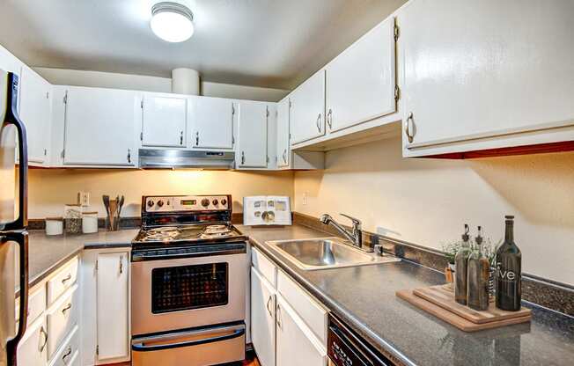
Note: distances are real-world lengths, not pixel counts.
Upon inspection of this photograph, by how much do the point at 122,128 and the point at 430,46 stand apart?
7.43 ft

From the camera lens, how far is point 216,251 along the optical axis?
88.9 inches

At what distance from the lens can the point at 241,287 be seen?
7.52 ft

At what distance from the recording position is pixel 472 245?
1.04 m

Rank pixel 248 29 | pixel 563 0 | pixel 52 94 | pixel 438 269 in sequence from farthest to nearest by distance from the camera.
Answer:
pixel 52 94 > pixel 248 29 > pixel 438 269 > pixel 563 0

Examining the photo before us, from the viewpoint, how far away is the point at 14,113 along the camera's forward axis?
0.92 m

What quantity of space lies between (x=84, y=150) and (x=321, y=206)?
6.43 ft

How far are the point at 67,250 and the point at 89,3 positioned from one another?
55.6 inches

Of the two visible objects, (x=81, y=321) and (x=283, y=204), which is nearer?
(x=81, y=321)

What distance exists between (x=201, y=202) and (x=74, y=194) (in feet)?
3.45

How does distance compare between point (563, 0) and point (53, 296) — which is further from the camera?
point (53, 296)

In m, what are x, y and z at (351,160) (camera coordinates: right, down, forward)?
(0.48, -0.17, 2.26)

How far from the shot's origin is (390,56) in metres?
1.30

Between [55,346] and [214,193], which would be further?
[214,193]

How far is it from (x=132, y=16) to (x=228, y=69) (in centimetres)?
95

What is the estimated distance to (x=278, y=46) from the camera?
85.5 inches

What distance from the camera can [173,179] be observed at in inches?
112

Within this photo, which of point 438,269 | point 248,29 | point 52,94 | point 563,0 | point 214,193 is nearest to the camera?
point 563,0

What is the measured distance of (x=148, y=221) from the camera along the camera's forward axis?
263cm

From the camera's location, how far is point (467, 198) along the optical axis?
52.7 inches

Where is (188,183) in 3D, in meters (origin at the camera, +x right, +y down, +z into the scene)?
(-0.93, 0.00, 2.89)

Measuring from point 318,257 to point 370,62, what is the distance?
1333 millimetres

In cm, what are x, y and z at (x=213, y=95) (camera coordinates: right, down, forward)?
(-71, -85, 298)
